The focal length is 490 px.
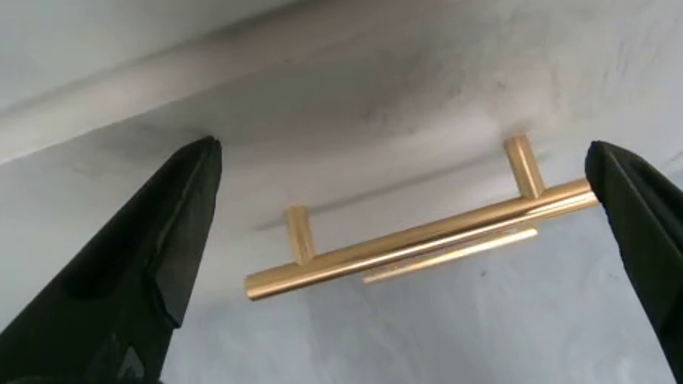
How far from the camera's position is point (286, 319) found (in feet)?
2.359

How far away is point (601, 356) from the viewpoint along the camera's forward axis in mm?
580

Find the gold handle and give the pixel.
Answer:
(417,244)

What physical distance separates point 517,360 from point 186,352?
47.9 cm

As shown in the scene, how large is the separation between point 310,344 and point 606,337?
0.386 meters

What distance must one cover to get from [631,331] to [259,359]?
0.495 m

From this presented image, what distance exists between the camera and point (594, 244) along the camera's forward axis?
0.591m

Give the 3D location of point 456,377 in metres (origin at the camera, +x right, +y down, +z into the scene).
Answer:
(0.147, 0.236, 0.626)

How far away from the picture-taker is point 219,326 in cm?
75.3

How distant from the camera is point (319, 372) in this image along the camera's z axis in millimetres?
691

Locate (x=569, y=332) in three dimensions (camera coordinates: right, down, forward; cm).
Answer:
(28.1, 17.3, 59.1)

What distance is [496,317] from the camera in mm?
616

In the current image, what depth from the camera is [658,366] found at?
564 millimetres

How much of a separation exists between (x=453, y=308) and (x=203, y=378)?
38.7cm

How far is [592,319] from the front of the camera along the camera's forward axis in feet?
1.919
